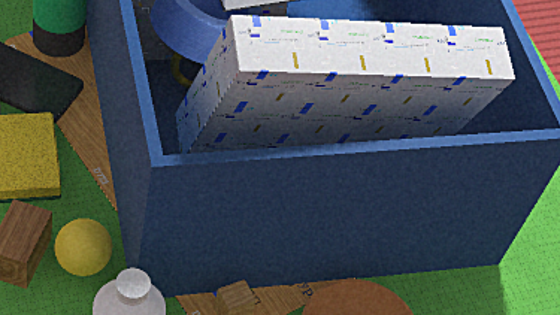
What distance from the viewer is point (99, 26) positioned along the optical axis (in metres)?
1.21

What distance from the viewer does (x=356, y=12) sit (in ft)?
4.66

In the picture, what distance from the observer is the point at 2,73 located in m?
1.25

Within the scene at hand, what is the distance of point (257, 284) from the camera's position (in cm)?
113.5

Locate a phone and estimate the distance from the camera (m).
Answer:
[12,75], 1.246 m

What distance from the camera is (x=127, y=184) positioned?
42.65 inches

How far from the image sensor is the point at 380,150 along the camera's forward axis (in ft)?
3.26

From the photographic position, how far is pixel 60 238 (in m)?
1.08

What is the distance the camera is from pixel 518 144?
3.396 feet
